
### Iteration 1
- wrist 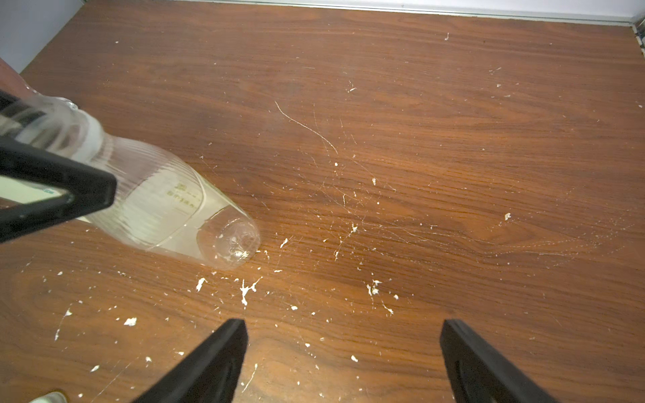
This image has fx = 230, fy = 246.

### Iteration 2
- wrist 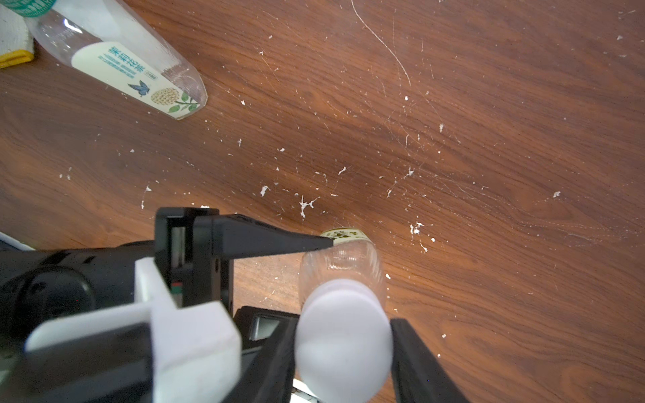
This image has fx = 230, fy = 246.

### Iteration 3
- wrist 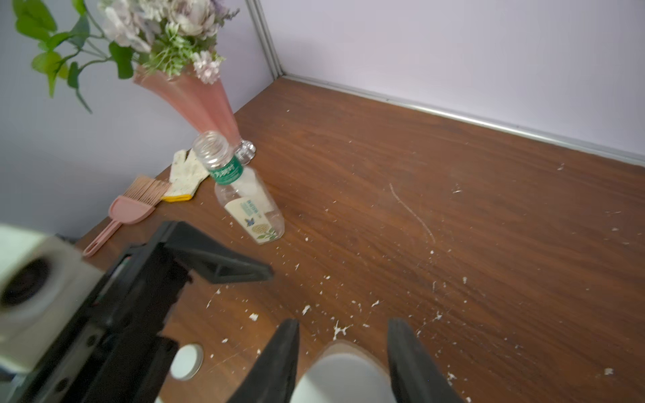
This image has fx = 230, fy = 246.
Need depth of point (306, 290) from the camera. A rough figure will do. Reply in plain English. Maybe 36 centimetres.
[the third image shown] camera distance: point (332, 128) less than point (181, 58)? no
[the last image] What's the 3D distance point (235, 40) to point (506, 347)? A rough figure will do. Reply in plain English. Looks like 87 centimetres.
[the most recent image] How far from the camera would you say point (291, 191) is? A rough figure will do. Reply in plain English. Somewhere near 49 centimetres.
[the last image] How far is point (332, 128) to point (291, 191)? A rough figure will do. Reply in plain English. Around 21 centimetres.
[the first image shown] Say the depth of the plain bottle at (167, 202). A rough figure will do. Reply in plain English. The depth is 15 centimetres.
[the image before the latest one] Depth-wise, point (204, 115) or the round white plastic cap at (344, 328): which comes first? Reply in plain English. The round white plastic cap at (344, 328) sits closer.
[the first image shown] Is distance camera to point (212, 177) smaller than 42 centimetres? yes
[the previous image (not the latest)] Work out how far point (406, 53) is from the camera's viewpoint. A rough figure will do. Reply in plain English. About 31 centimetres from the camera.
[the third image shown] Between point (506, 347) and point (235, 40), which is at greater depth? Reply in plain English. Farther: point (235, 40)
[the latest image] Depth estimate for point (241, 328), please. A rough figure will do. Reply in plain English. Point (241, 328) sits about 35 centimetres away.
